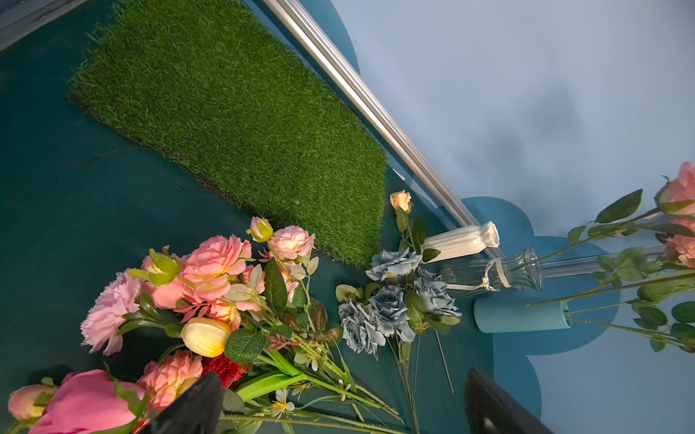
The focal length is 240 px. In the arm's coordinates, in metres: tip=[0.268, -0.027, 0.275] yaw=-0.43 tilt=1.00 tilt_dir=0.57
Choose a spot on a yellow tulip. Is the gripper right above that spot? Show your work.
Yellow tulip: pixel (206, 333)
Where the gripper would land: (215, 342)
Gap right in the picture ≈ -0.009 m
Gap up in the picture ≈ 0.007 m
Picture right, in the arm's axes = (cos(yaw), sin(yaw)) = (cos(-0.43), sin(-0.43)) = (0.909, -0.417)
Picture up, in the arm's axes = (-sin(yaw), cos(yaw)) = (0.417, 0.909)
Move = gap right · picture right + gap up · picture up = -0.009 · (0.909, -0.417) + 0.007 · (0.417, 0.909) = (-0.005, 0.010) m
Target = tip + move = (0.268, -0.027) + (-0.005, 0.010) = (0.263, -0.017) m
Length of the move = √((-0.005)² + 0.010²) = 0.011 m
Lined up (within 0.02 m)? 0.011 < 0.02, so yes
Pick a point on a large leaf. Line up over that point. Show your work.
Large leaf: pixel (247, 341)
Where the gripper would land: (215, 342)
Gap right in the picture ≈ 0.026 m
Gap up in the picture ≈ 0.000 m
Picture right, in the arm's axes = (cos(yaw), sin(yaw)) = (cos(-0.43), sin(-0.43)) = (0.909, -0.417)
Picture up, in the arm's axes = (-sin(yaw), cos(yaw)) = (0.417, 0.909)
Move = gap right · picture right + gap up · picture up = 0.026 · (0.909, -0.417) + 0.000 · (0.417, 0.909) = (0.024, -0.011) m
Target = tip + move = (0.268, -0.027) + (0.024, -0.011) = (0.292, -0.038) m
Length of the move = √(0.024² + (-0.011)²) = 0.026 m
Lined up before moving (within 0.02 m)? 0.026 ≥ 0.02, so no
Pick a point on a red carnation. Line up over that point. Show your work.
Red carnation: pixel (220, 365)
Where the gripper would land: (215, 342)
Gap right in the picture ≈ -0.039 m, ignoring height (the point only appears right of the landing spot because of the viewpoint)
Gap up in the picture ≈ 0.003 m
Picture right, in the arm's axes = (cos(yaw), sin(yaw)) = (cos(-0.43), sin(-0.43)) = (0.909, -0.417)
Picture up, in the arm's axes = (-sin(yaw), cos(yaw)) = (0.417, 0.909)
Move = gap right · picture right + gap up · picture up = -0.039 · (0.909, -0.417) + 0.003 · (0.417, 0.909) = (-0.034, 0.019) m
Target = tip + move = (0.268, -0.027) + (-0.034, 0.019) = (0.234, -0.008) m
Length of the move = √((-0.034)² + 0.019²) = 0.039 m
Lined up before moving (within 0.02 m)? 0.039 ≥ 0.02, so no
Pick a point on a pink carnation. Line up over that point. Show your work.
Pink carnation: pixel (114, 303)
Where the gripper would land: (215, 342)
Gap right in the picture ≈ -0.080 m
Gap up in the picture ≈ 0.031 m
Picture right, in the arm's axes = (cos(yaw), sin(yaw)) = (cos(-0.43), sin(-0.43)) = (0.909, -0.417)
Picture up, in the arm's axes = (-sin(yaw), cos(yaw)) = (0.417, 0.909)
Move = gap right · picture right + gap up · picture up = -0.080 · (0.909, -0.417) + 0.031 · (0.417, 0.909) = (-0.060, 0.062) m
Target = tip + move = (0.268, -0.027) + (-0.060, 0.062) = (0.208, 0.035) m
Length of the move = √((-0.060)² + 0.062²) = 0.086 m
Lined up before moving (within 0.02 m)? 0.086 ≥ 0.02, so no
